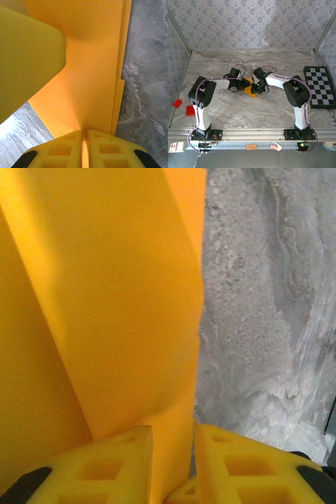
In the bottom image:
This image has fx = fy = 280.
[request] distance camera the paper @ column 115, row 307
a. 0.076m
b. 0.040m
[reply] a
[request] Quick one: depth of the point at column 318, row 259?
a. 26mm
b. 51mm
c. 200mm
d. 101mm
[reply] c
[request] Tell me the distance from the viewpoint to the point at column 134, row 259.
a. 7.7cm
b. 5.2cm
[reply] a
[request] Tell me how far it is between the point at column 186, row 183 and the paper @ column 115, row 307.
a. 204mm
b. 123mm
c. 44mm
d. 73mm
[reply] c
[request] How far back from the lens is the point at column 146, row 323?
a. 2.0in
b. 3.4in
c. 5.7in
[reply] b
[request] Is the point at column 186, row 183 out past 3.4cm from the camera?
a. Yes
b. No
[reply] a
